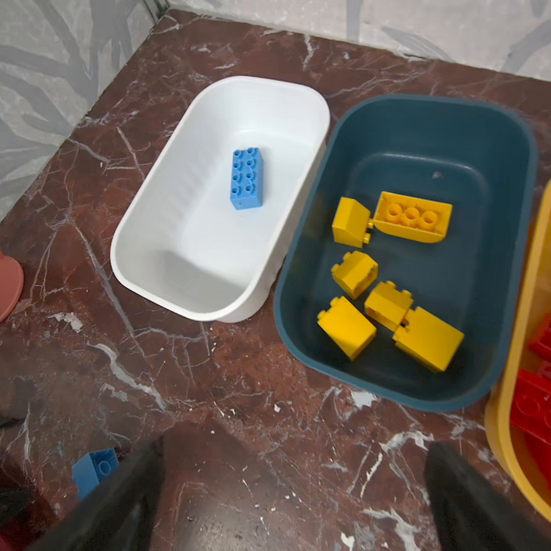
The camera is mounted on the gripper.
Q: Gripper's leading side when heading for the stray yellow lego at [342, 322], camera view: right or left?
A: Right.
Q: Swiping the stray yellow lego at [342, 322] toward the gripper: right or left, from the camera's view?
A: Left.
